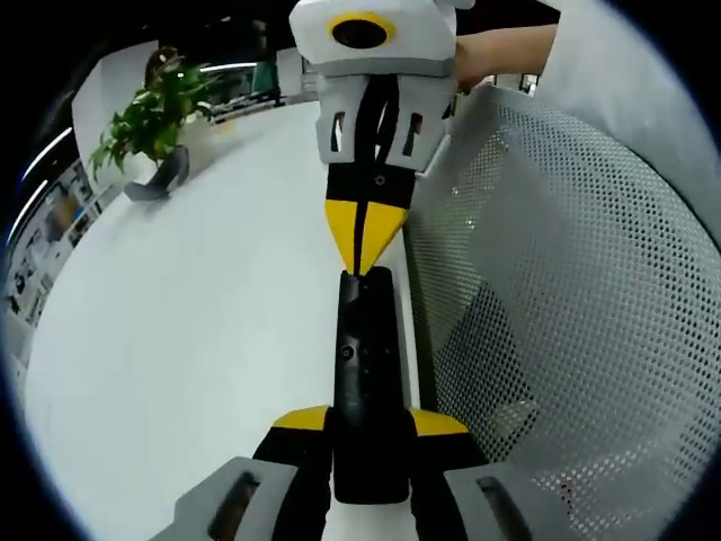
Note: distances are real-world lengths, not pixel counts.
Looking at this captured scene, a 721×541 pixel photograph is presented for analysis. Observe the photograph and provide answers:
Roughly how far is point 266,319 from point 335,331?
53 mm

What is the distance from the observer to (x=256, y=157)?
0.384 m

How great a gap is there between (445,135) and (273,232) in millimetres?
187

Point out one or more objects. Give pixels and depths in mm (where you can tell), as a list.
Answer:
- white table (192, 327): 155 mm
- slim black remote (366, 362): 121 mm
- potted plant (152, 130)

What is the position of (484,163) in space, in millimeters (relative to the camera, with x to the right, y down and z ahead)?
(88, -100, 153)

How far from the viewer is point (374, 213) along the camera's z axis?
12.3 centimetres

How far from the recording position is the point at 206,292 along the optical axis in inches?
6.96

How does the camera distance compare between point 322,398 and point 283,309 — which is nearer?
point 322,398

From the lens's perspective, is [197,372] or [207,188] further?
[207,188]

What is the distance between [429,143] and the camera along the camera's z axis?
0.335 ft

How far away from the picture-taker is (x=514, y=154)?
0.420 feet

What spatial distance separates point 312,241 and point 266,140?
0.470m

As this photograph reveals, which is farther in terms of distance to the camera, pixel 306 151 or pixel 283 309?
pixel 306 151

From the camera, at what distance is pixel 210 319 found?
0.160 metres

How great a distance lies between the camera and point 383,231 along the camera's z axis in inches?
4.97

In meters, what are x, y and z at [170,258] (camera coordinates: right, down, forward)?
(-0.244, -0.039, 0.208)

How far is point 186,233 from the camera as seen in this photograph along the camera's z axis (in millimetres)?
235

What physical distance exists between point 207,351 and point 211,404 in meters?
0.042
